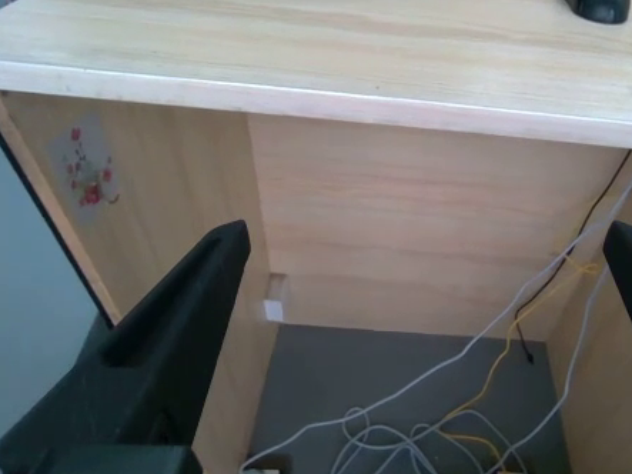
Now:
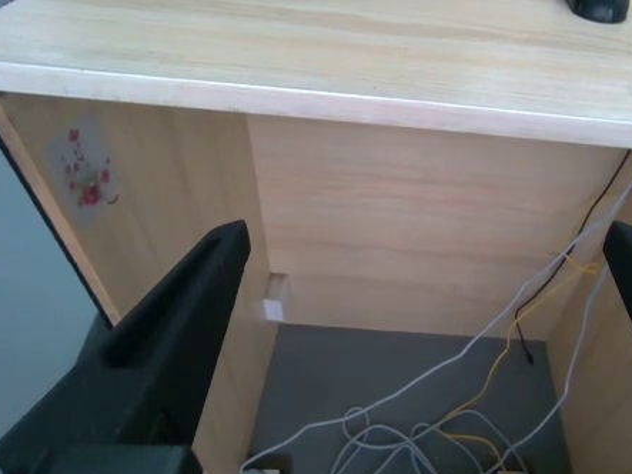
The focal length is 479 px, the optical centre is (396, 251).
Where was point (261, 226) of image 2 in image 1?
[262, 226]
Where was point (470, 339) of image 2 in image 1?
[470, 339]
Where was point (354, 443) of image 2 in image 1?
[354, 443]
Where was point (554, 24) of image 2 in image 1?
[555, 25]
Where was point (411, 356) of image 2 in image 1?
[411, 356]
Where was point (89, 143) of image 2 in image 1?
[90, 142]
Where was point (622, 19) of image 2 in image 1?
[623, 20]
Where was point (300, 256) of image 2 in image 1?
[300, 256]
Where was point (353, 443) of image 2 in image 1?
[353, 443]
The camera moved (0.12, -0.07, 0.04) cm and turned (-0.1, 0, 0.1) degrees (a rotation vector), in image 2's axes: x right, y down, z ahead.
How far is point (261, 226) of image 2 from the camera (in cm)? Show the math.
In image 1: (262, 226)
Lens distortion: small
Corrected for the turn = (262, 226) rotated by (0.1, 0, -0.1) degrees = (262, 225)
Disparity in x = 262 − 261 = 1 px, too small to triangulate
Depth by eye ≈ 101.7 cm
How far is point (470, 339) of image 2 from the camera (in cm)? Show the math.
In image 1: (470, 339)
Lens distortion: small
Corrected for the turn = (470, 339) rotated by (0.1, 0, -0.1) degrees = (470, 338)
Disparity in y = 338 − 339 = -1 px, too small to triangulate
Depth by eye ≈ 129.7 cm
